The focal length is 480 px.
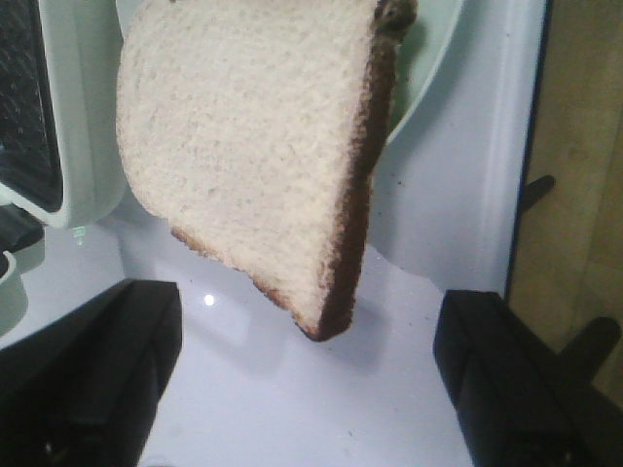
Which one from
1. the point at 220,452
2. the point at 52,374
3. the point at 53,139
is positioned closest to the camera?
the point at 52,374

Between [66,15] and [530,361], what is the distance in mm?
234

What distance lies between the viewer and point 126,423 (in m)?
0.074

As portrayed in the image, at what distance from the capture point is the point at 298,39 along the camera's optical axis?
0.492 ft

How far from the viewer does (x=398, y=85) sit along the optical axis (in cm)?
15.7

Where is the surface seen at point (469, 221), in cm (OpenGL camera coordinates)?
(5.3, -0.3, -16.1)

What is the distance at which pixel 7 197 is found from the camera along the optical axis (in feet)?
0.975

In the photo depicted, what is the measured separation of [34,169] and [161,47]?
126 mm

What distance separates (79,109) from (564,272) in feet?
2.936

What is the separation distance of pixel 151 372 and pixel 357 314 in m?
0.130

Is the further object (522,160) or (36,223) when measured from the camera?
(36,223)

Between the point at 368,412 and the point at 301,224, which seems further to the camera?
the point at 368,412

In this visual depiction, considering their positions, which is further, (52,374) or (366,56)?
(366,56)

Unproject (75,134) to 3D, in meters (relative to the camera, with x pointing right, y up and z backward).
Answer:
(-0.117, 0.038, -0.237)

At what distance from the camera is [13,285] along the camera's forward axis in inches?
9.54

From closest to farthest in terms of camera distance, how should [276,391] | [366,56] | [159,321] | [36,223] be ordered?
[159,321] → [366,56] → [276,391] → [36,223]

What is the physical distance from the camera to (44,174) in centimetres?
26.0

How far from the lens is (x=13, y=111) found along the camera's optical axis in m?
0.271

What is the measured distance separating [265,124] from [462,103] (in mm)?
65

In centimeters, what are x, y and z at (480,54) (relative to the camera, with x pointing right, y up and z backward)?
(5.0, 4.7, -14.4)

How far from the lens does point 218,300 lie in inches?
10.89

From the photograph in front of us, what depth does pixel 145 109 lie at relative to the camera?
209mm

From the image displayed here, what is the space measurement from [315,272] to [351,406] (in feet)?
0.322
